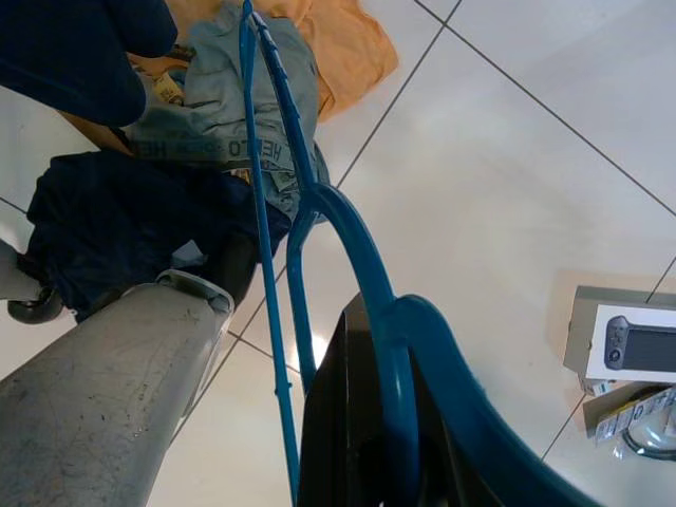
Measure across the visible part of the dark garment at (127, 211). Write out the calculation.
Actual span ≈ 26.5 cm
Opposite edges: (28, 256), (217, 172)
Apparent span = sqrt((217 - 28)^2 + (256 - 172)^2) = 207 px
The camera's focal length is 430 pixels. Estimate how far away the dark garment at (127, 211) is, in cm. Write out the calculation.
Depth = focal length * actual span / apparent span = 430 * 26.5 / 207 = 55.0 cm
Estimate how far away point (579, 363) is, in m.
0.721
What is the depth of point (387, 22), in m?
0.635
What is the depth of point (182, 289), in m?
0.353
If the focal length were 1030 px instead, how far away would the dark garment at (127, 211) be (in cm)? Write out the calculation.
Depth = focal length * actual span / apparent span = 1030 * 26.5 / 207 = 131.9 cm
